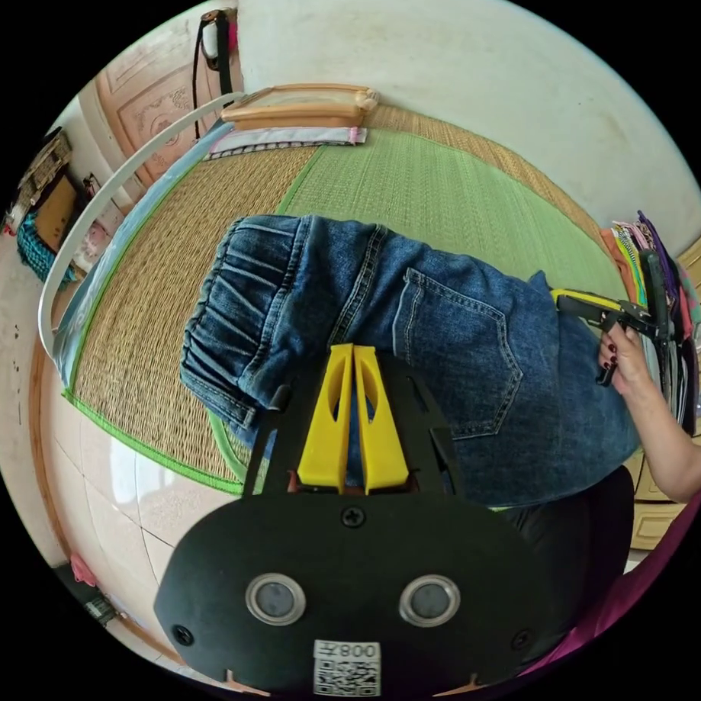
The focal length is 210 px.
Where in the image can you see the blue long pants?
(412, 342)
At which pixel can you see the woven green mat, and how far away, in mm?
(442, 189), 436 millimetres
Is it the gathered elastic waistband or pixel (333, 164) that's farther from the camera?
Pixel (333, 164).
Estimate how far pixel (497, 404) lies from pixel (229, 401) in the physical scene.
363 millimetres.
